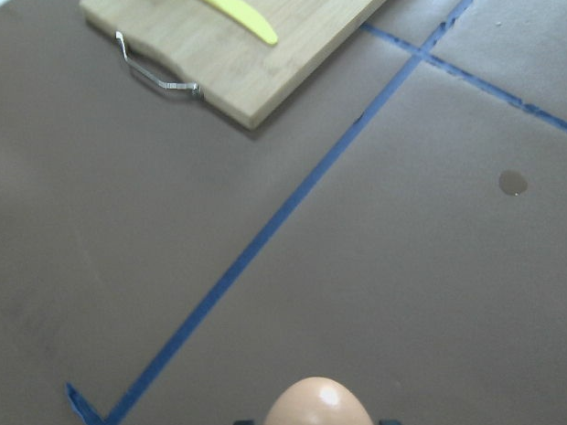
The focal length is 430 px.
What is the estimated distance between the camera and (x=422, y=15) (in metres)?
0.427

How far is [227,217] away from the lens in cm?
33.7

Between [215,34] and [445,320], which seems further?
[215,34]

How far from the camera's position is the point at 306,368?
0.929 ft

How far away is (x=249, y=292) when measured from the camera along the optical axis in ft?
1.015

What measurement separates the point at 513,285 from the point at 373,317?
0.103 metres

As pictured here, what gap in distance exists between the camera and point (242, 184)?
1.148ft

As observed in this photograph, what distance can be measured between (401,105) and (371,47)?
0.245ft

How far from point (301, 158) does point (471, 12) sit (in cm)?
24.4

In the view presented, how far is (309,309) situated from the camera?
0.301 metres

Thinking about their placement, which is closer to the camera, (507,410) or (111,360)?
(507,410)

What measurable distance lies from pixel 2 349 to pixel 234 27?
33.0cm

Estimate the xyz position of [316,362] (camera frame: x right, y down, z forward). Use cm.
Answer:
(2.2, 10.1, 28.5)

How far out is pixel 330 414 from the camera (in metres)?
0.154

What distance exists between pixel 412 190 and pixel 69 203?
0.278m

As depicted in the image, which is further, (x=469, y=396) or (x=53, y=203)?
(x=53, y=203)

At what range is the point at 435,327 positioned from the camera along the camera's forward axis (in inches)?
11.43

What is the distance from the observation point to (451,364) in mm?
279

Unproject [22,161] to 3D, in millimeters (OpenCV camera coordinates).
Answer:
(-225, -44, 368)

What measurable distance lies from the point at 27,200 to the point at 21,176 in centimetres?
2.6

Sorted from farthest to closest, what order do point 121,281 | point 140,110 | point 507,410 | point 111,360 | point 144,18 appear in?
point 144,18 > point 140,110 > point 121,281 > point 111,360 > point 507,410

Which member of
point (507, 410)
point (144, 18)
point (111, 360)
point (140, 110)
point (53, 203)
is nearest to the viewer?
point (507, 410)

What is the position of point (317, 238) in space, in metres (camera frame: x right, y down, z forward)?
(0.026, 0.020, 0.325)
